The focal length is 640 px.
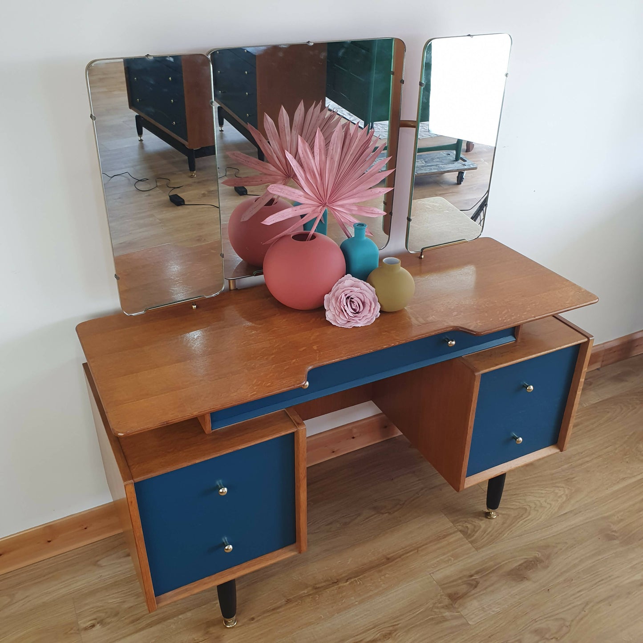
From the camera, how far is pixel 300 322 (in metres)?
1.41

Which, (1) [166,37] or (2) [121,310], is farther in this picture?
(2) [121,310]

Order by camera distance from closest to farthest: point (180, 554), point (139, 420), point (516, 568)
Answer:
point (139, 420)
point (180, 554)
point (516, 568)

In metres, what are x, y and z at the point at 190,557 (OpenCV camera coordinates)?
(-0.28, 0.50, 1.35)

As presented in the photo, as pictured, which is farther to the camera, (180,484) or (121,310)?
(121,310)

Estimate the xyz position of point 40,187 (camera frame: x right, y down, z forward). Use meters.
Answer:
(-0.57, -0.27, 1.30)

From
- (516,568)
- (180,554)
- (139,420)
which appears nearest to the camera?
(139,420)

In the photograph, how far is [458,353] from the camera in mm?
1506

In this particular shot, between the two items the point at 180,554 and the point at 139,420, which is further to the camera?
the point at 180,554

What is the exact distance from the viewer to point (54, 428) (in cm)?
161

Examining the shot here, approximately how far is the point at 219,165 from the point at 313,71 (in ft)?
0.98

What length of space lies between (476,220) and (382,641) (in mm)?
1126

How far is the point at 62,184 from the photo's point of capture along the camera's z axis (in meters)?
1.32

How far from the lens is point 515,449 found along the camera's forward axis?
67.1 inches

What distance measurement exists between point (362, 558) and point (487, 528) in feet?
1.24

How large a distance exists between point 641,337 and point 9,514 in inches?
92.1

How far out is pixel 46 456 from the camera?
1.63 metres

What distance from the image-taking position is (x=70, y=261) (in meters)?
1.41

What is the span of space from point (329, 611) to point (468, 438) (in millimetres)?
553

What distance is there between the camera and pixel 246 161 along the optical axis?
1.40 meters

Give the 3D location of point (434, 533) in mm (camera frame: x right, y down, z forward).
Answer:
(319, 600, 1814)

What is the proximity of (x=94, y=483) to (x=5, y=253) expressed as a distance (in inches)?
27.7

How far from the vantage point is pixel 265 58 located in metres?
1.36
